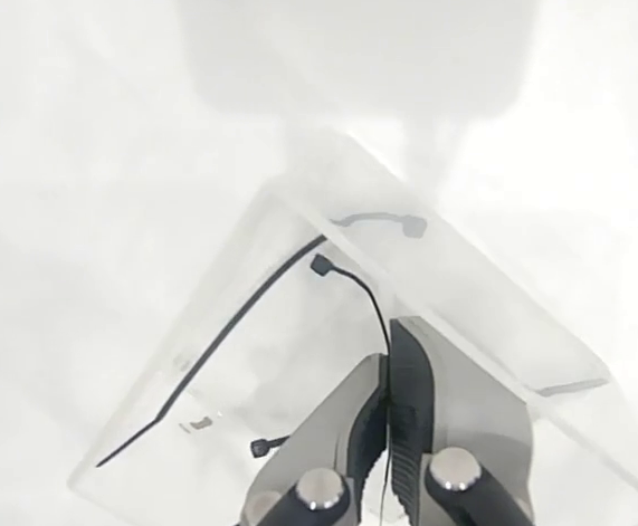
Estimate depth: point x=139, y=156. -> roughly 12.8 centimeters
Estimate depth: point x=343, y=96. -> roughly 11.1 centimeters
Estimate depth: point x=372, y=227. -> roughly 11.9 centimeters
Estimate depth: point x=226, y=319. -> roughly 13.9 centimeters
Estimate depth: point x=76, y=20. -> roughly 12.0 centimeters
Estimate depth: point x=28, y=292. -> roughly 15.2 centimeters
